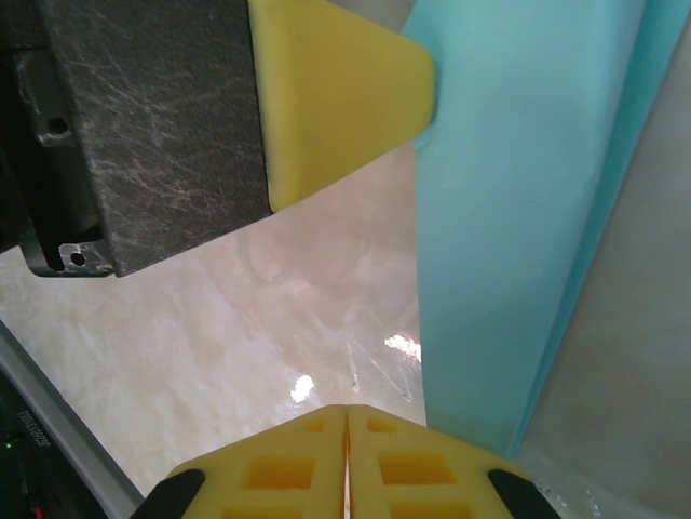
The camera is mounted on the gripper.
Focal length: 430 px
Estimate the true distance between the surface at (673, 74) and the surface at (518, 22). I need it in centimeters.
2.8
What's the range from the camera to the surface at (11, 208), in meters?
0.073
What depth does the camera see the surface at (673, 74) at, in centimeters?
7.1
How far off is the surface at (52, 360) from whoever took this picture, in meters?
0.268
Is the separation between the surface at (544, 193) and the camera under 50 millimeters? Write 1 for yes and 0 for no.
0
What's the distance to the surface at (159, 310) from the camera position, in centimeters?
18.1
